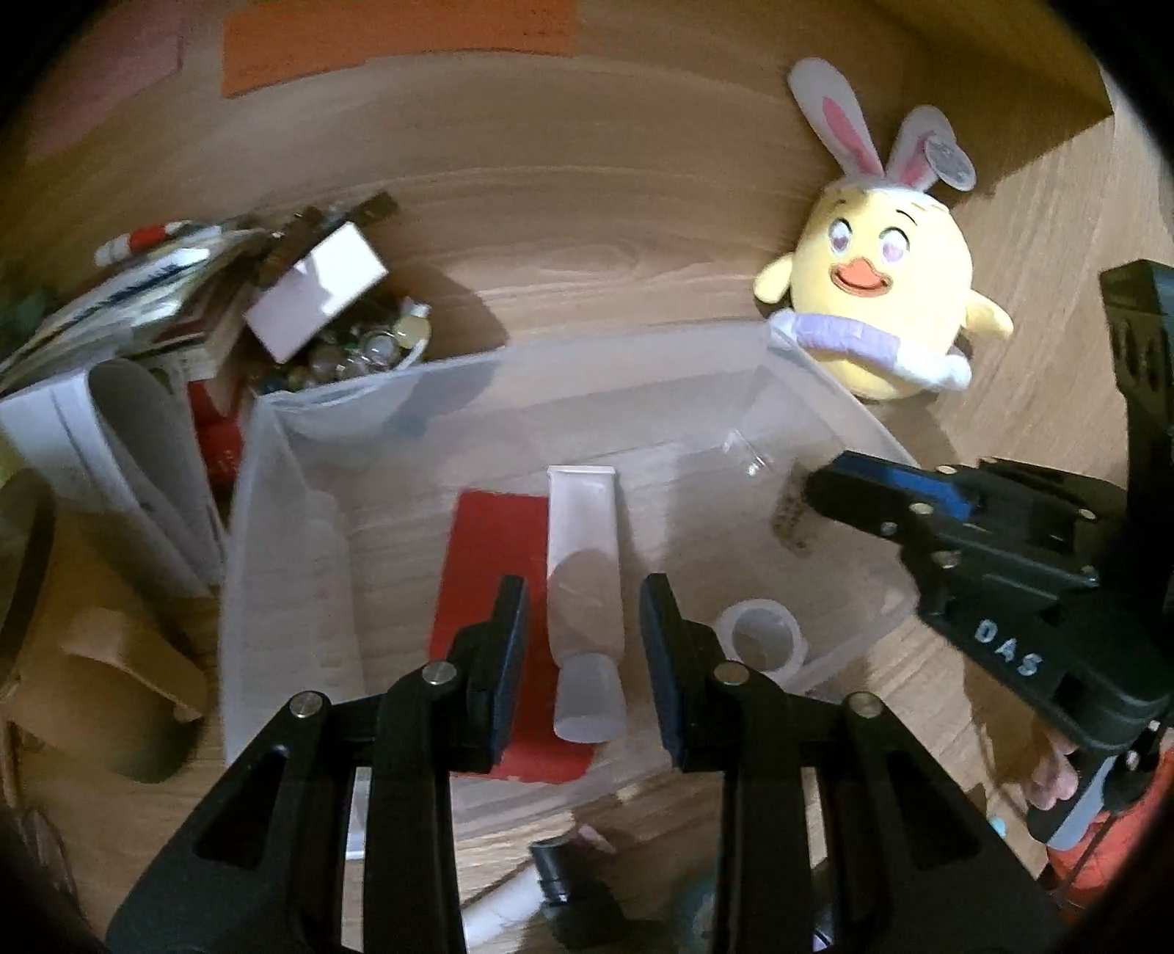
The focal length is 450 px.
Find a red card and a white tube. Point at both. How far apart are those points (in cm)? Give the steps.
Red card: at (492, 558), depth: about 18.3 cm
White tube: at (584, 580), depth: about 17.4 cm
Difference in the image plane: about 3.9 cm
Depth difference = 18.3 - 17.4 = 0.9 cm
Straight-line distance = sqrt(difference in the image plane^2 + depth difference^2) = sqrt(3.9^2 + 0.9^2) = 4.0 cm
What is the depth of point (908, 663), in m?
0.169
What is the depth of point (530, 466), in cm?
22.9
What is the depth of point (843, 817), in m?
0.047
